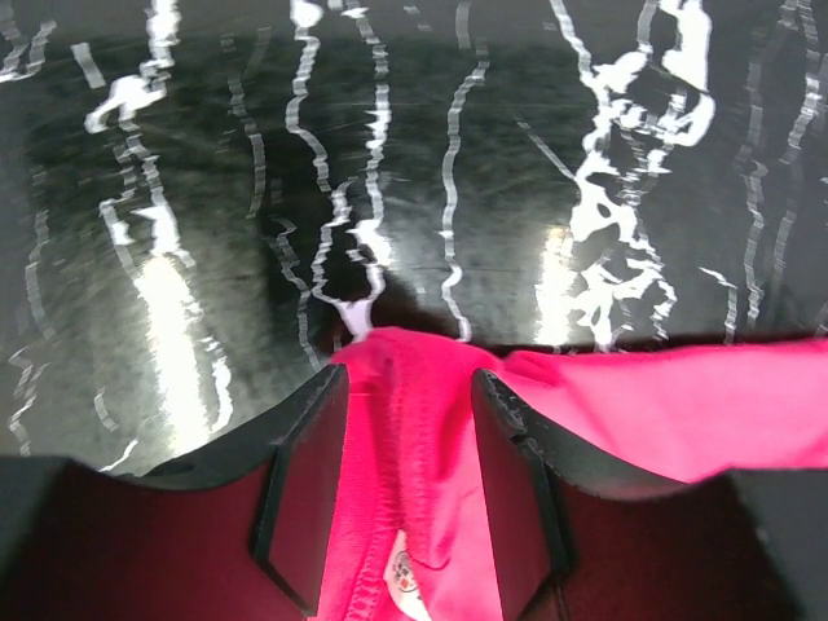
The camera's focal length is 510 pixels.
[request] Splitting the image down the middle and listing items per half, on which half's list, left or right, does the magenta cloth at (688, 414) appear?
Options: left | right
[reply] right
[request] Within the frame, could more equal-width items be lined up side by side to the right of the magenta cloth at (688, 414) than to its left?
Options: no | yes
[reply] no
